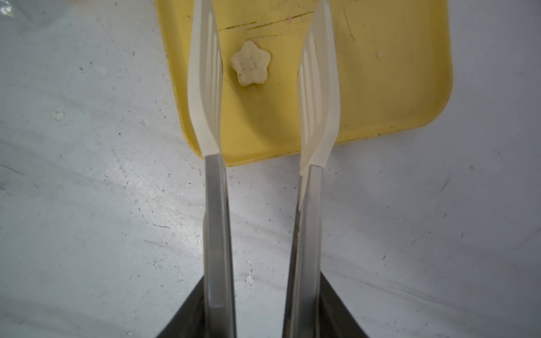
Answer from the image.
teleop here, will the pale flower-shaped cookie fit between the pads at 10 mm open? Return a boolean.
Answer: False
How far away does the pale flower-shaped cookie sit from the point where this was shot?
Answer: 147 mm
